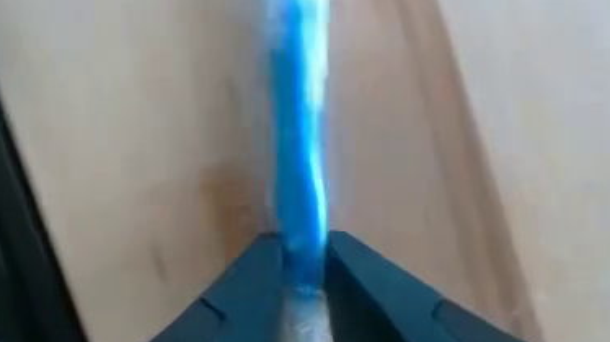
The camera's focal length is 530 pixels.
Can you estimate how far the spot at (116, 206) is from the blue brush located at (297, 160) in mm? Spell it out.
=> thirty-five millimetres
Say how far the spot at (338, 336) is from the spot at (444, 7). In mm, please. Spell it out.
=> sixty-two millimetres
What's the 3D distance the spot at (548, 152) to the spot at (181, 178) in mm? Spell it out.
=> sixty-seven millimetres
